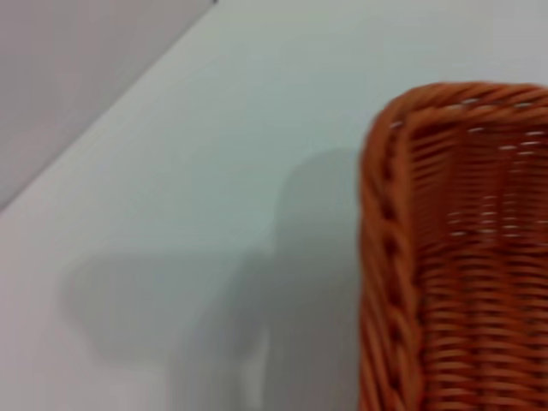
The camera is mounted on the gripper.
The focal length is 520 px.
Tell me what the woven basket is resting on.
a pale, smooth surface
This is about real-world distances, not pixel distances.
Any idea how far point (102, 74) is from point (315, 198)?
142 millimetres
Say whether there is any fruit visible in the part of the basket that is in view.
No, there is no fruit visible in it.
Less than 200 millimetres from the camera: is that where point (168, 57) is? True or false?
false
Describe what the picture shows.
A reddish-brown woven basket, partly in view on the right, sits on a pale surface with soft shadows cast to its left.
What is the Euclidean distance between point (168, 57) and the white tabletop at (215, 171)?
91 millimetres
